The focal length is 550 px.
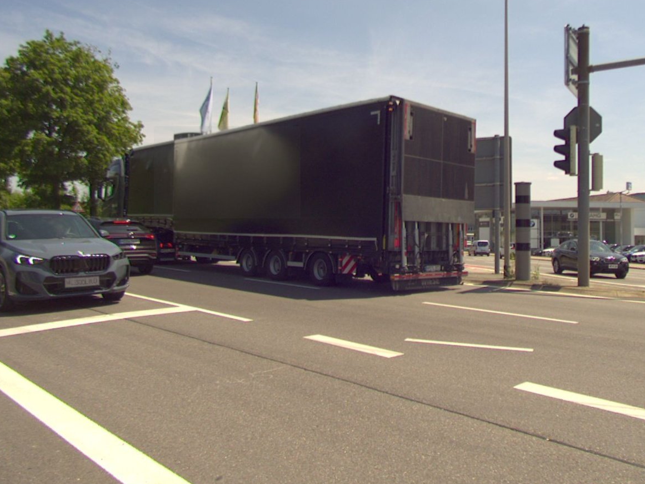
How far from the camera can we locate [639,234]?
69920 millimetres

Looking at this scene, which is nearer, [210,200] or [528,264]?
[528,264]

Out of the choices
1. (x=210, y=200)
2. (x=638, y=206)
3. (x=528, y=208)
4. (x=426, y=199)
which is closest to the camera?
(x=426, y=199)

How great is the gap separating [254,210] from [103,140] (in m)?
39.6

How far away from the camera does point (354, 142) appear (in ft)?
39.2

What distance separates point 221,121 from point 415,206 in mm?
34587

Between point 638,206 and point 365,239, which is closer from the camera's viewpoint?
point 365,239

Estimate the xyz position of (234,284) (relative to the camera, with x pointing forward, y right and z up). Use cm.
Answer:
(1357, -202, -95)

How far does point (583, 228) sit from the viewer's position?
1258cm

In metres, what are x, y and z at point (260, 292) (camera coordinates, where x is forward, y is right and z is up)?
(11.74, -1.24, -1.00)

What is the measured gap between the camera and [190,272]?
17.4 metres

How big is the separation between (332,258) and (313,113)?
3.33 metres

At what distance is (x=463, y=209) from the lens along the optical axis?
437 inches

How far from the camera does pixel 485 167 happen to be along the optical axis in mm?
11637

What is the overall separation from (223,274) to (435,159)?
841 centimetres

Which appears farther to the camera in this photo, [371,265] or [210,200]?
[210,200]

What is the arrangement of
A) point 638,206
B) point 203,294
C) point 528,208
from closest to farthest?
point 203,294 < point 528,208 < point 638,206

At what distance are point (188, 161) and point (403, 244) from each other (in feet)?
31.2

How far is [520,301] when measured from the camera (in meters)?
10.3

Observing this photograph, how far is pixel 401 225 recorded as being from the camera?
10.6 m

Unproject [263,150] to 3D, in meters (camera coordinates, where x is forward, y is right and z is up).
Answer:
(14.95, -1.53, 2.37)

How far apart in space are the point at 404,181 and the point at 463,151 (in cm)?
146

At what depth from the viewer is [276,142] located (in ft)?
46.7
